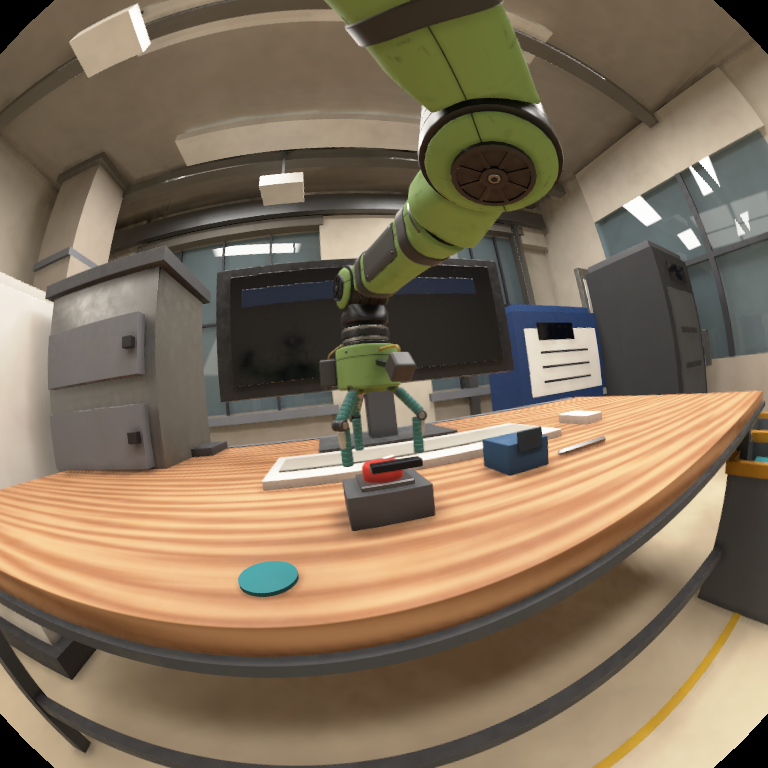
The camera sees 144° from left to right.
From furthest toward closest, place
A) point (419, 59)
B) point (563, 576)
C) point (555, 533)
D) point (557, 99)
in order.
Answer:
point (557, 99)
point (555, 533)
point (563, 576)
point (419, 59)

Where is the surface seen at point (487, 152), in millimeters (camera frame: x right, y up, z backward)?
(55, 124, -124)

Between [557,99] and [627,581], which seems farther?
[557,99]

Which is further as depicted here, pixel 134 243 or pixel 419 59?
pixel 134 243

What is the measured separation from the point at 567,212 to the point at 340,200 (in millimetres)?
3454

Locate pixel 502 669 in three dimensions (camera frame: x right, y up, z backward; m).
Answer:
(0.419, -1.010, -0.682)

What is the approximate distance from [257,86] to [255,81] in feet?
0.223

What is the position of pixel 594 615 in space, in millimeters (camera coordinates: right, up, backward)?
(874, -961, -788)

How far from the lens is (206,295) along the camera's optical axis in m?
1.286

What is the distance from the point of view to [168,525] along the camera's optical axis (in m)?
0.380

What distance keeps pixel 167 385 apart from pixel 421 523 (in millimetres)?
1020

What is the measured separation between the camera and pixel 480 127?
11.1 centimetres

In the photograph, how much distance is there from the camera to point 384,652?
190 mm

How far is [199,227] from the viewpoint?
3.089m

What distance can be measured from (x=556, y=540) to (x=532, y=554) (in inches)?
1.51

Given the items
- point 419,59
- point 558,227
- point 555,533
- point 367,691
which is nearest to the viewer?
point 419,59

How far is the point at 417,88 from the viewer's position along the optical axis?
0.101 metres

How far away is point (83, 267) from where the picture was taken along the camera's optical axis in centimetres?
179.8

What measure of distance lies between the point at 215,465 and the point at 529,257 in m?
5.096

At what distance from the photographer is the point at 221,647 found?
0.560ft

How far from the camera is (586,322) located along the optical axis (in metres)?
2.389

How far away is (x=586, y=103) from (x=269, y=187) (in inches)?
144.39

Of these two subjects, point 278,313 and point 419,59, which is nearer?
point 419,59
